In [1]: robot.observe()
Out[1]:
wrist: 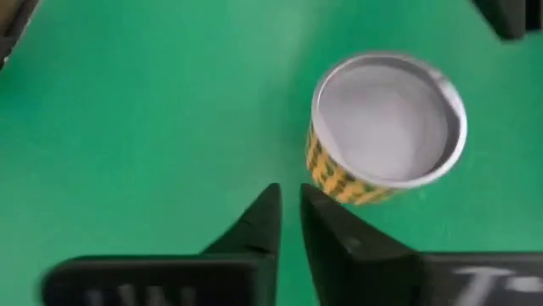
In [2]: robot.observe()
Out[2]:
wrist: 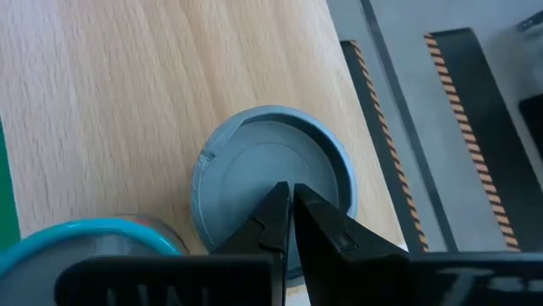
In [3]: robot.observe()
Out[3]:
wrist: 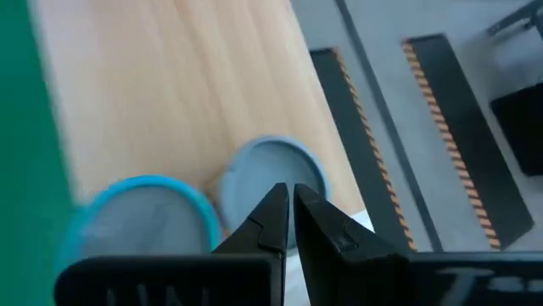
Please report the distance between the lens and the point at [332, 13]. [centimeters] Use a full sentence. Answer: In camera coordinates, the point at [332, 13] has a depth of 164.9cm.
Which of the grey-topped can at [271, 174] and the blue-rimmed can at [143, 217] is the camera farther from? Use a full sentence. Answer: Of the grey-topped can at [271, 174] and the blue-rimmed can at [143, 217], the camera is farther from the grey-topped can.
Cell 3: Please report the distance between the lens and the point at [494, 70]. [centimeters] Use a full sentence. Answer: The depth of the point at [494, 70] is 210.7cm.
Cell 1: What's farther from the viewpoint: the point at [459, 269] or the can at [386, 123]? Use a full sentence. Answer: From the camera's viewpoint, the farther of the point at [459, 269] and the can at [386, 123] is the can at [386, 123].
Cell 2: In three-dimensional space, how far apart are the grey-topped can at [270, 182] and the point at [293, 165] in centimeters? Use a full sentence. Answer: Measured point to point, the grey-topped can at [270, 182] and the point at [293, 165] are 1.2cm apart.
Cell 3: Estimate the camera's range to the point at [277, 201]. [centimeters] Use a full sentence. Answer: Seen from the camera, the point at [277, 201] lies at a depth of 8.9cm.
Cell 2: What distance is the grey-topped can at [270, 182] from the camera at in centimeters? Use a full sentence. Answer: From the lens, the grey-topped can at [270, 182] is about 10.8cm away.
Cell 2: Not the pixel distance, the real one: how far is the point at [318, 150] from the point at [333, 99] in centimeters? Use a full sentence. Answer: distance from the point at [318, 150] to the point at [333, 99] is roughly 7.8cm
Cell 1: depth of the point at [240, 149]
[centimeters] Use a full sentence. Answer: The scene depth at the point at [240, 149] is 17.7cm.
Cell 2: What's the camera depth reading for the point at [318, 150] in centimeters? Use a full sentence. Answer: Looking through the camera, the point at [318, 150] is about 11.4cm away.
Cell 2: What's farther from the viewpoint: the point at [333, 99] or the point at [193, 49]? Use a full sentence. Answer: From the camera's viewpoint, the farther of the point at [333, 99] and the point at [193, 49] is the point at [333, 99].
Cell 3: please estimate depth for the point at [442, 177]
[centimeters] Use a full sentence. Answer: Seen from the camera, the point at [442, 177] lies at a depth of 163.2cm.
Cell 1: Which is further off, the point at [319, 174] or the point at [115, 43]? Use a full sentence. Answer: Between the point at [319, 174] and the point at [115, 43], the object deeper in the scene is the point at [115, 43].
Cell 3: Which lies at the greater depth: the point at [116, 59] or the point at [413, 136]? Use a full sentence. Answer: Checking the point at [116, 59] against the point at [413, 136], the farther from the camera turns out to be the point at [413, 136].
